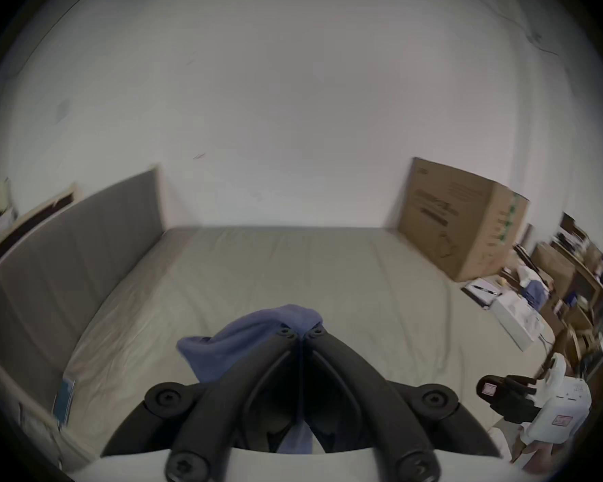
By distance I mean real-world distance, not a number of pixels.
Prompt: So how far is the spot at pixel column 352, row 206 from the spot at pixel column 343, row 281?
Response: 57.1 centimeters

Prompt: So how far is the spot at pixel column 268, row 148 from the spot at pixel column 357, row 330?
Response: 91.3 centimeters

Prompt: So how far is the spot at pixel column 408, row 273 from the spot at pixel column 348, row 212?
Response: 52.5 centimeters

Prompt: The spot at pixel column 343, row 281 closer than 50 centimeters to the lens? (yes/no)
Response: no

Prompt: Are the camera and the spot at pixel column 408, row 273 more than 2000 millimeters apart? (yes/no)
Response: no

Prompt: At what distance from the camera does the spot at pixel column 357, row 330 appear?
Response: 51.4 centimeters

